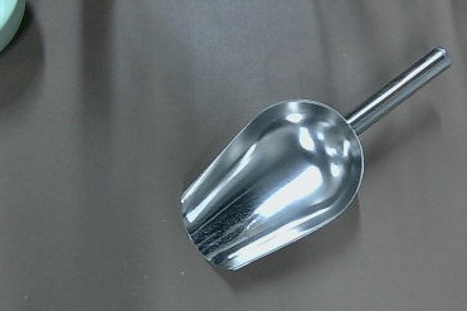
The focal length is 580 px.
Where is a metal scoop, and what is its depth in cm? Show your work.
Pixel: (288, 174)
Edges: (276, 105), (358, 187)
Size in the image = √((358 - 276)² + (187 - 105)²) = 116 px
Actual size ≈ 8.8 cm
Distance from the camera = focal length × actual size / size in the image = 580 × 8.8 / 116 = 44.0 cm
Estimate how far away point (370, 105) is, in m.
0.439
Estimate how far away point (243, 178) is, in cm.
44.2
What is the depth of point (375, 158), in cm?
48.0
